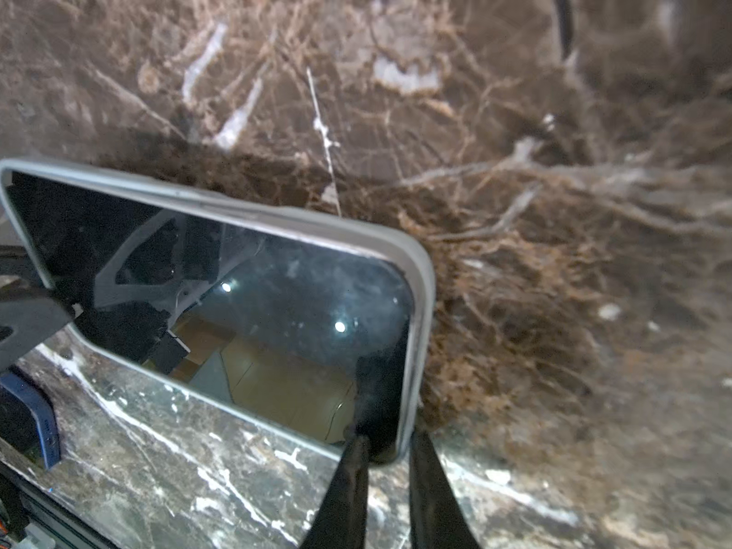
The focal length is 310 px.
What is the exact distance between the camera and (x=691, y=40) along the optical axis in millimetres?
48

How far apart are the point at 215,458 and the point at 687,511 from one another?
0.173 meters

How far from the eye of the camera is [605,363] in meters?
0.069

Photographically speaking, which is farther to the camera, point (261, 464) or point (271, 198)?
point (261, 464)

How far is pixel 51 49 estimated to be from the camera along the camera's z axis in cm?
10.8

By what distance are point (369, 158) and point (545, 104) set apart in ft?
0.130

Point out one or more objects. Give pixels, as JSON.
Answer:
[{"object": "pale grey soft-rimmed phone case", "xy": [420, 285]}]

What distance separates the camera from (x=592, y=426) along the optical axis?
7.5cm

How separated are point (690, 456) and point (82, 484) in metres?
0.332

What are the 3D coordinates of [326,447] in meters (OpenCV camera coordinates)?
(-0.013, 0.054, 0.104)

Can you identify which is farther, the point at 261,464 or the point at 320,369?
the point at 261,464

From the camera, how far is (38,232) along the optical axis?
11.6cm

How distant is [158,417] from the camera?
160 mm

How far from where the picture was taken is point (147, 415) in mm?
163

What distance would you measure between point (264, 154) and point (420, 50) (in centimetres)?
4.8

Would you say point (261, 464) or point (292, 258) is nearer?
point (292, 258)

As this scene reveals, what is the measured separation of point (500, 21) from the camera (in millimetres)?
58

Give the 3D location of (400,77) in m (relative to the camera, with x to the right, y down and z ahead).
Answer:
(0.008, -0.042, 0.068)
